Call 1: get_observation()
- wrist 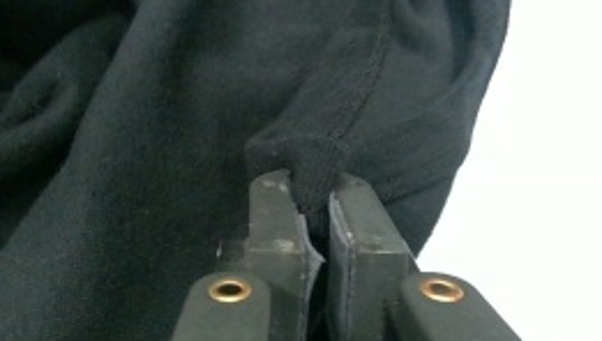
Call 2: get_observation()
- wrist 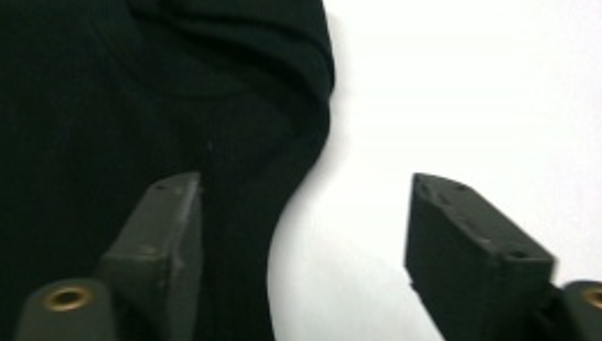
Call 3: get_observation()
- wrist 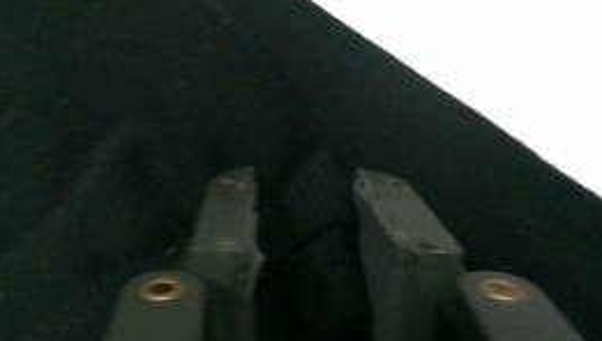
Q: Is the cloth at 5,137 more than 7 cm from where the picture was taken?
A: Yep.
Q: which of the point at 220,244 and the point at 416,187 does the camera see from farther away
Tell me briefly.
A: The point at 416,187.
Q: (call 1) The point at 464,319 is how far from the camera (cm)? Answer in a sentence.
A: It's about 6.8 cm away.
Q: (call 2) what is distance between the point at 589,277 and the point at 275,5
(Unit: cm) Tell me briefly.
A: 17.0 cm or so.
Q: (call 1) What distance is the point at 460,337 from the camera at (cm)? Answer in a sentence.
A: It's about 6.5 cm away.
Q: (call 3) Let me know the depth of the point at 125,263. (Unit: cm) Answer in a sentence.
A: That's 11.0 cm.
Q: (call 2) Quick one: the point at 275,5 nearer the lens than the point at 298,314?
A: Nope.
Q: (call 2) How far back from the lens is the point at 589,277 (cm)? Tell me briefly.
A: 19.1 cm.
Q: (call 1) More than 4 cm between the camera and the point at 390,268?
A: Yep.
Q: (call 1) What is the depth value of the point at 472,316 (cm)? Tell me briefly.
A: Depth: 6.9 cm.
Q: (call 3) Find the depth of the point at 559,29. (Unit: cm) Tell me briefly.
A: Roughly 14.8 cm from the viewpoint.
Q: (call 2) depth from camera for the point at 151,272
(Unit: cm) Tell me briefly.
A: 6.8 cm, roughly.
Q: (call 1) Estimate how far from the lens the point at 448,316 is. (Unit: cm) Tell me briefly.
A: 6.9 cm or so.
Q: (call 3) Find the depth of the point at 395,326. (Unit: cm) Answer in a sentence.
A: That's 7.5 cm.
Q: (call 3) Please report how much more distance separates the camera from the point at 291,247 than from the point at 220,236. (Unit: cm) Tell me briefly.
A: Estimated 2.0 cm.
